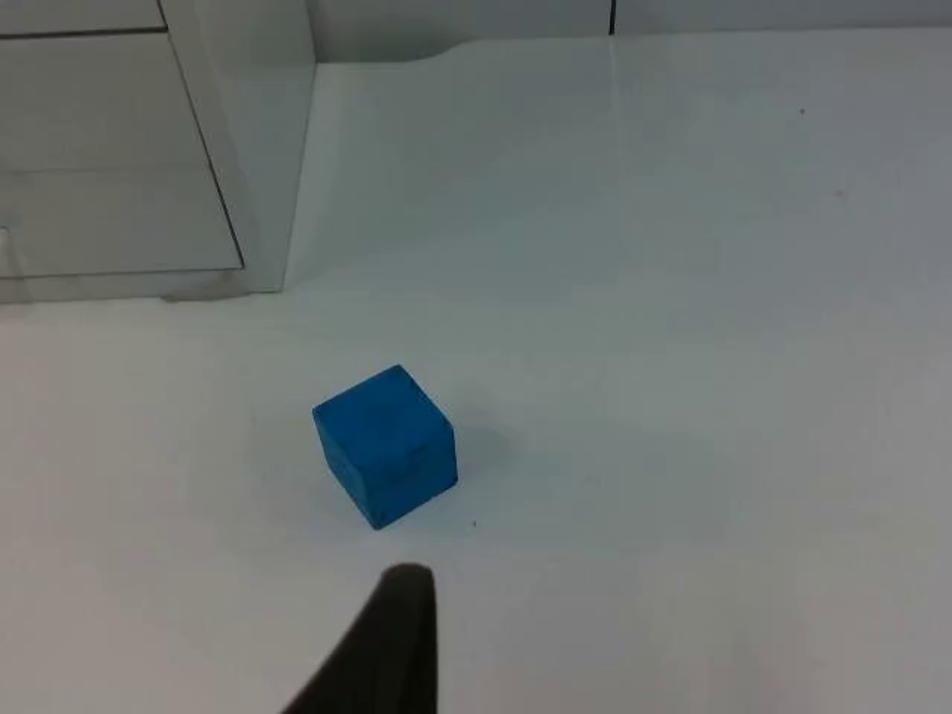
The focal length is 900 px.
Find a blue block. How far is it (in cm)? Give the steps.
Pixel: (384, 444)
Opposite edges: (354, 386), (424, 502)
Size in the image = sqrt((424 - 354)^2 + (502 - 386)^2) = 135 px
Real size ≈ 6.7 cm
Depth = focal length * real size / size in the image = 900 * 6.7 / 135 = 44.7 cm
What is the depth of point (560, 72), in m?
0.69
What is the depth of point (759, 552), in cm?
42.8
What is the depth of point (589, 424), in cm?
48.0
